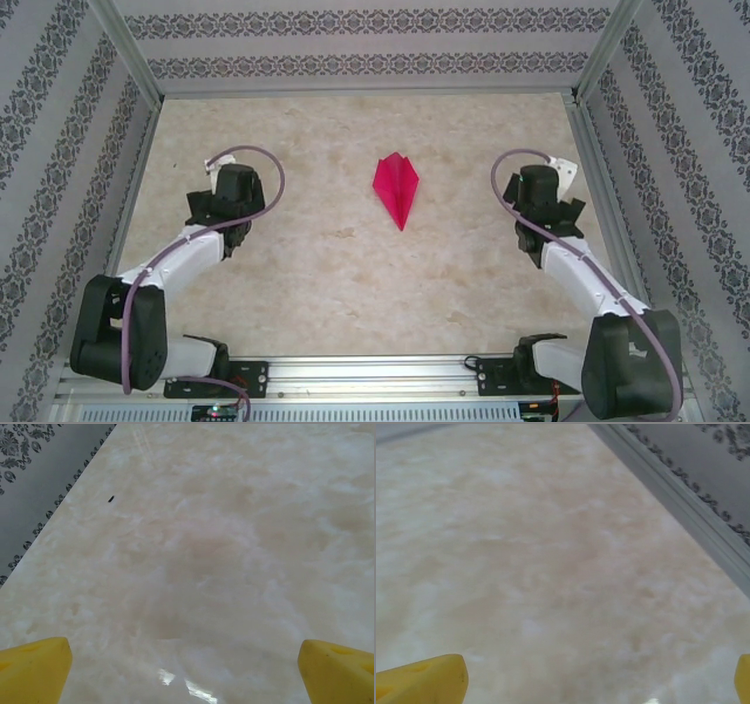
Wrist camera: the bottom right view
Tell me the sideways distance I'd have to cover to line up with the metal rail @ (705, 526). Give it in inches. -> Right: 4.7 in
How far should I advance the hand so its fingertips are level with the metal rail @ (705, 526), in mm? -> 227 mm
